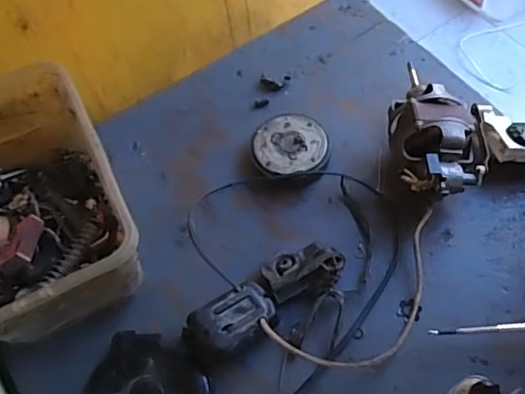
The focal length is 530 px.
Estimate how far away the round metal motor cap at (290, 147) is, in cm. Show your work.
Edge pixels: (250, 146), (329, 146)
Actual size ~ 9.7 cm
Size in the image = 329 - 250 = 79 px
Distance from the camera = focal length * actual size / size in the image = 530 * 9.7 / 79 = 65.1 cm
